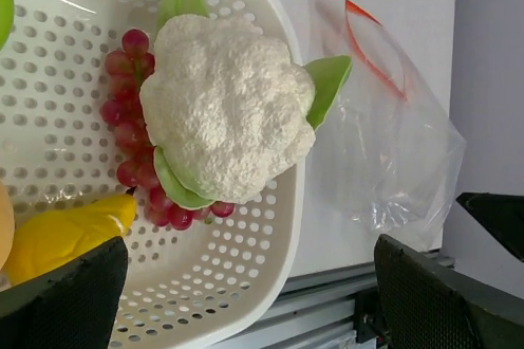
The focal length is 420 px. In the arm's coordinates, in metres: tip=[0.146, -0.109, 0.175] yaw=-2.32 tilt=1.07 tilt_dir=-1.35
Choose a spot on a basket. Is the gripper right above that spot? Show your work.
Basket: pixel (228, 294)
Where the gripper would land: (87, 210)
Gap right in the picture: about 0.093 m
Gap up in the picture: about -0.068 m
Picture right, in the arm's axes = (cos(yaw), sin(yaw)) = (cos(-2.32), sin(-2.32)) = (-0.681, -0.732)
Picture up, in the arm's axes = (-sin(yaw), cos(yaw)) = (0.732, -0.681)
Move = gap right * picture right + gap up * picture up = 0.093 * (-0.681, -0.732) + (-0.068) * (0.732, -0.681) = (-0.113, -0.022) m
Goal = tip + move = (0.146, -0.109) + (-0.113, -0.022) = (0.033, -0.131) m
Length of the move = sqrt((-0.113)^2 + (-0.022)^2) = 0.115 m
Lined up (within 0.02 m)? 0.115 >= 0.02, so no
